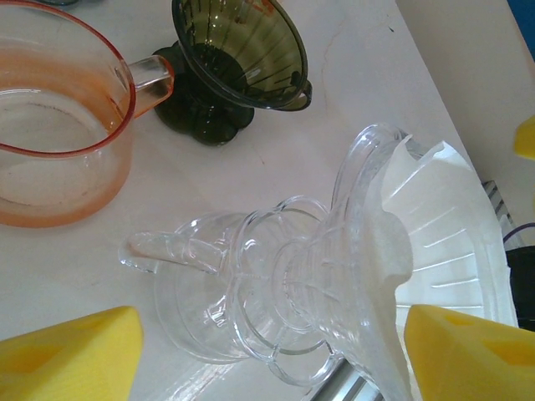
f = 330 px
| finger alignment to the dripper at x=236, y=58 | left: 0.03 m, up: 0.06 m |
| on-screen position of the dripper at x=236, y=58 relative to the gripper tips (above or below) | above |
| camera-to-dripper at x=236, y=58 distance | 0.28 m |
